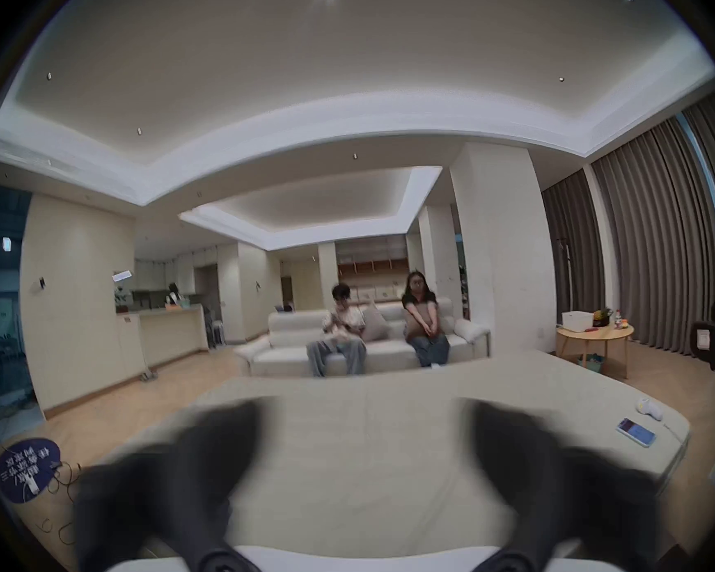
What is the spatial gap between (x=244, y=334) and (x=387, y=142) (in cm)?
473.8

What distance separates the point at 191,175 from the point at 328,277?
4387 mm

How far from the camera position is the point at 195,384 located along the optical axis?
7.547 feet

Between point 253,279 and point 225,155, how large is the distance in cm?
396.0

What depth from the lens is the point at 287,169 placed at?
2299mm

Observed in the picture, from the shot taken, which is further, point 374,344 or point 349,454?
point 374,344

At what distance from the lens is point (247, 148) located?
6.423 ft

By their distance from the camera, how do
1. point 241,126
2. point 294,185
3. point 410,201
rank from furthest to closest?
point 410,201 → point 294,185 → point 241,126

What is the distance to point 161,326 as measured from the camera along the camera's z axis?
290.8 cm

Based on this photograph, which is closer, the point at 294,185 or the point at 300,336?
the point at 300,336

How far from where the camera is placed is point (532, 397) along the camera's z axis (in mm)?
655

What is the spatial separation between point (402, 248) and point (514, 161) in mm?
4051

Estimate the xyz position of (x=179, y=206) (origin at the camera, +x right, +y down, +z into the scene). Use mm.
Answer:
(-2458, -1116, 2493)

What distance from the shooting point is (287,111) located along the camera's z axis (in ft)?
5.740

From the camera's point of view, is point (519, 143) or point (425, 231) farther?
point (425, 231)

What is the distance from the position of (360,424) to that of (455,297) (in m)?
3.614

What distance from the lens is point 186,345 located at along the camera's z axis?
351.9cm

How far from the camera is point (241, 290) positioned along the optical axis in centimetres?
494.0

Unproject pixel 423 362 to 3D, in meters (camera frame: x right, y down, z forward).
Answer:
(0.577, 0.668, 1.921)

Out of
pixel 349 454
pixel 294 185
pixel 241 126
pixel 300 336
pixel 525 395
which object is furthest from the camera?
pixel 294 185

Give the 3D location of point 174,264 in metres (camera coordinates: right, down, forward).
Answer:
(-5.058, -0.649, 5.168)

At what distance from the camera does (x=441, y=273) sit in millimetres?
3937

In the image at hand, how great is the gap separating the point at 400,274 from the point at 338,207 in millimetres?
2389
